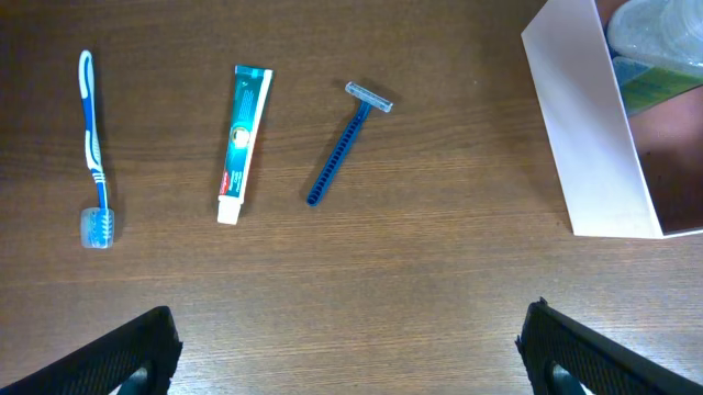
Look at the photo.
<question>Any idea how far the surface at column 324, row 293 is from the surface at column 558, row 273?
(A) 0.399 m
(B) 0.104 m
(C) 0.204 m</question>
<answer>C</answer>
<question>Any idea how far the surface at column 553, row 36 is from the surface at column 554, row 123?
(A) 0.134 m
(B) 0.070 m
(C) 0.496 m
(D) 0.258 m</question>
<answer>B</answer>
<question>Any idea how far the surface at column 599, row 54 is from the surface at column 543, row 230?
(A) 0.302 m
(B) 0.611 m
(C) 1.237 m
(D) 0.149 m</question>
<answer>D</answer>
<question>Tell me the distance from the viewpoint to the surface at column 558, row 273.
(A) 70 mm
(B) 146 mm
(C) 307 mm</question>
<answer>C</answer>
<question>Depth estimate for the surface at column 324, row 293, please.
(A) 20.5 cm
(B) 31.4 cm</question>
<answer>B</answer>
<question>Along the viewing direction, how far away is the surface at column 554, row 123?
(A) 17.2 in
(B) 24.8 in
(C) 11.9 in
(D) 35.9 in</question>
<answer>C</answer>
